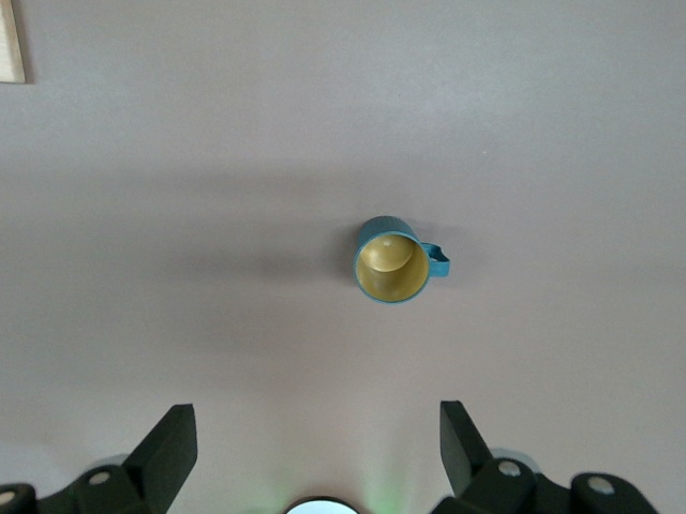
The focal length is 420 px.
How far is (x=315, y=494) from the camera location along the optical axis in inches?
26.03

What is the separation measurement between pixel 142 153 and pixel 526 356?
56.7 cm

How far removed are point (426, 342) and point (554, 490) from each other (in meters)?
0.474

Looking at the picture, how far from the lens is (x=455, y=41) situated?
0.452 meters

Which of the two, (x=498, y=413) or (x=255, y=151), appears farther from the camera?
(x=498, y=413)

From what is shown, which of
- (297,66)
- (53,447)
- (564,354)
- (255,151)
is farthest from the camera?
(53,447)

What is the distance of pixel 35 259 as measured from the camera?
0.549 meters

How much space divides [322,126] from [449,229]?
7.87 inches

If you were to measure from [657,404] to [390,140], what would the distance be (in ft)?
1.749

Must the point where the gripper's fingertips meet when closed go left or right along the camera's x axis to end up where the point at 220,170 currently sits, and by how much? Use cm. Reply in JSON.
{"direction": "left", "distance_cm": 14.2}

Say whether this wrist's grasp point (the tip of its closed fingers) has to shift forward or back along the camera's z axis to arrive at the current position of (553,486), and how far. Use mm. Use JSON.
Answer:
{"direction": "back", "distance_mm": 59}

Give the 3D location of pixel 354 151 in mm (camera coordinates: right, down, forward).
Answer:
(10, -127, 493)

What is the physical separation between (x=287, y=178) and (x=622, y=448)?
62.3 centimetres

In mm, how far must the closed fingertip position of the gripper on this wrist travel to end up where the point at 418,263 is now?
337

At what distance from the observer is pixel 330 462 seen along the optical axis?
2.100 feet

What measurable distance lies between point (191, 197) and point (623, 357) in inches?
24.18

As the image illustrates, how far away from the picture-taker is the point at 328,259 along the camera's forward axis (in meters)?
0.537

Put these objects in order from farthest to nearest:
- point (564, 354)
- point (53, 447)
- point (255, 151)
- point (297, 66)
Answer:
point (53, 447) → point (564, 354) → point (255, 151) → point (297, 66)

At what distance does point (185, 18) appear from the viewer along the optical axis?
1.492ft

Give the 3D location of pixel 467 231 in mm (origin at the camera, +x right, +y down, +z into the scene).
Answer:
(153, -34, 519)

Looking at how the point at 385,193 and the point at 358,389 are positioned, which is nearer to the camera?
the point at 385,193

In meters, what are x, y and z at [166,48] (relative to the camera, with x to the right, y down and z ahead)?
(-0.202, -0.238, 0.465)

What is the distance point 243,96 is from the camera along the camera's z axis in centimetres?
47.8

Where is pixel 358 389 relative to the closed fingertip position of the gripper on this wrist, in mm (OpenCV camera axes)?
(29, 128, 433)

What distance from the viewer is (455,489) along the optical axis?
13.0 centimetres

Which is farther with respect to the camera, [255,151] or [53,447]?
[53,447]

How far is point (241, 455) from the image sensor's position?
0.642m
